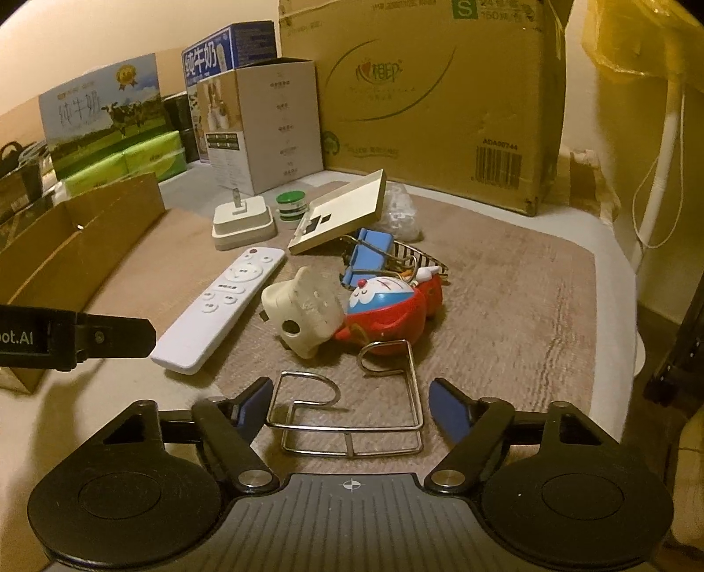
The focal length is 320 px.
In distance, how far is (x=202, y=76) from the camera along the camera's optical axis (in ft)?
1.55

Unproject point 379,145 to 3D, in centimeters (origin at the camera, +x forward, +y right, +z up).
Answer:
(40.4, 3.7, 21.3)

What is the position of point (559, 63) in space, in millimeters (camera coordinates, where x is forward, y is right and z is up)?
(280, 275, 319)

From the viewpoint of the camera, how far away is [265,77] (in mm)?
341

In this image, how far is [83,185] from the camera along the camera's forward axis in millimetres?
426

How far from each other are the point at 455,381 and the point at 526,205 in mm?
257

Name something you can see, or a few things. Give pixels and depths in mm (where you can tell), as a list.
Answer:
- blue binder clip [368, 255]: 215 mm
- beige three-pin plug [304, 308]: 175 mm
- wire hook rack [348, 431]

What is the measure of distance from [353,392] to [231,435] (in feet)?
0.35

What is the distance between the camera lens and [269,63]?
0.34 metres

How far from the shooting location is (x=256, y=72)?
329 millimetres

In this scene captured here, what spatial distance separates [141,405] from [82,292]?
0.863 feet

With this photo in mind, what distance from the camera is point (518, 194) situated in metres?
0.32

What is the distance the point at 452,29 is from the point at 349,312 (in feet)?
1.07

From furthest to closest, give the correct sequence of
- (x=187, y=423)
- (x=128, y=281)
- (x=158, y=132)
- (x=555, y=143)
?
1. (x=158, y=132)
2. (x=555, y=143)
3. (x=128, y=281)
4. (x=187, y=423)

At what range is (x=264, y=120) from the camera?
1.227 feet

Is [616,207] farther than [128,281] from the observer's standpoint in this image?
Yes

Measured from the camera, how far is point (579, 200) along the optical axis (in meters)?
0.37

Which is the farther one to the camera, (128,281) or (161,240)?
(161,240)
